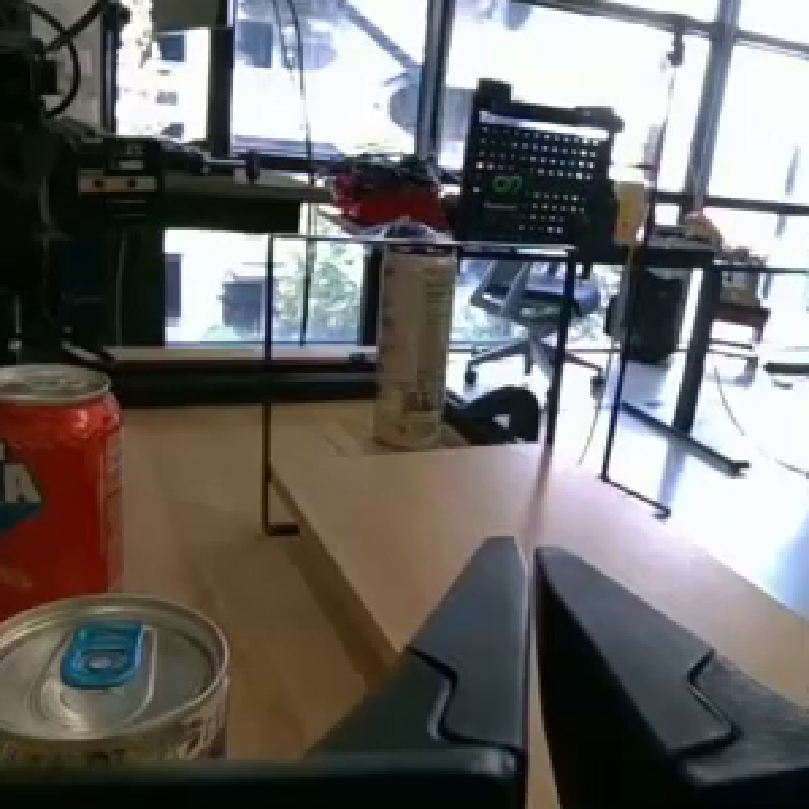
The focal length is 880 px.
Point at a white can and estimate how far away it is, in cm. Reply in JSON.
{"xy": [415, 307], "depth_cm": 65.9}
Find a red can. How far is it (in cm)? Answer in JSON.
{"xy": [44, 423], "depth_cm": 35.3}
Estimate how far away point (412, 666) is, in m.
0.07
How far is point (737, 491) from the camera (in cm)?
310.1
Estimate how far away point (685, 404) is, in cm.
355.4
